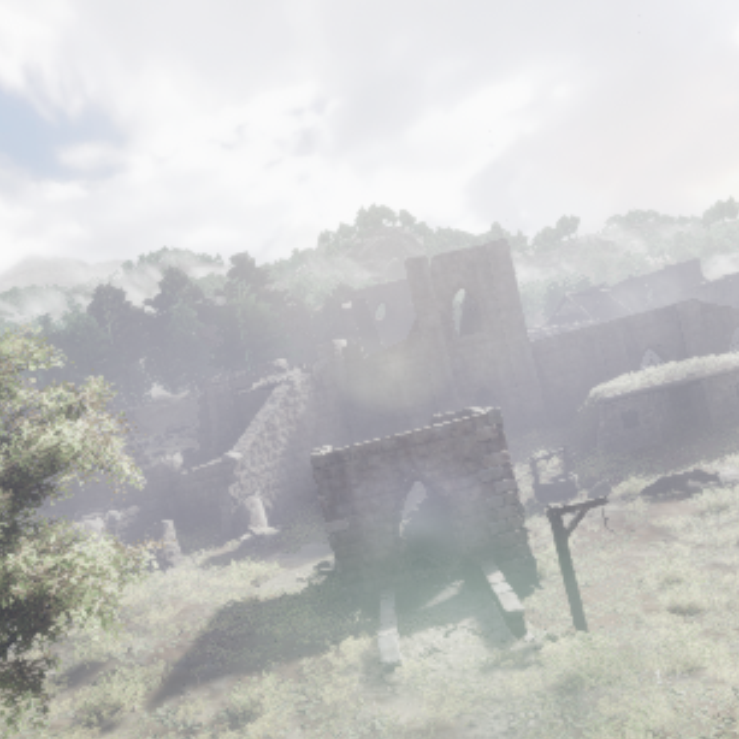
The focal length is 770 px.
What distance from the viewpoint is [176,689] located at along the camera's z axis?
19.1 m

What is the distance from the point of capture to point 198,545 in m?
35.1

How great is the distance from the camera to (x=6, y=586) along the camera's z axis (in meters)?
11.4

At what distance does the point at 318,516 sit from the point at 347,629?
56.9ft

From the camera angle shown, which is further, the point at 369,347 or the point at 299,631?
the point at 369,347

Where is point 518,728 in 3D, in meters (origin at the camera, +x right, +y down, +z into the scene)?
(2.89, 6.99, 14.26)

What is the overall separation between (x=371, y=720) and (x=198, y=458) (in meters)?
38.1

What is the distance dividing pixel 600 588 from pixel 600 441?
45.4 ft

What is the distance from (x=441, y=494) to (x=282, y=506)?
16772mm

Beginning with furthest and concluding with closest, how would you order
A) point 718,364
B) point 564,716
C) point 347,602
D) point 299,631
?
point 718,364 → point 347,602 → point 299,631 → point 564,716

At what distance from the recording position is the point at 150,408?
7751cm

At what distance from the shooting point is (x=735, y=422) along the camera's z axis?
3512 cm

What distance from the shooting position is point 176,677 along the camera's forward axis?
1963 centimetres

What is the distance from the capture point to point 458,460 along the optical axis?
2353 centimetres

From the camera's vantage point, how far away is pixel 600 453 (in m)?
34.6

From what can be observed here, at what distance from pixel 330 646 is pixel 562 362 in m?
28.9

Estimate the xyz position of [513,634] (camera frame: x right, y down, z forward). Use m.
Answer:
(3.62, 6.68, 18.60)

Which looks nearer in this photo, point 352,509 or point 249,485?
point 352,509

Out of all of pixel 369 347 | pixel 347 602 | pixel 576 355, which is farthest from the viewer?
pixel 369 347

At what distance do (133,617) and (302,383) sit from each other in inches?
760

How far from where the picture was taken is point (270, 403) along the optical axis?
40.0 m

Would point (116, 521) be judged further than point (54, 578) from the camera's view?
Yes

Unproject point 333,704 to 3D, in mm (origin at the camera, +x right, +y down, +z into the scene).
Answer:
(-795, 7507, 16621)
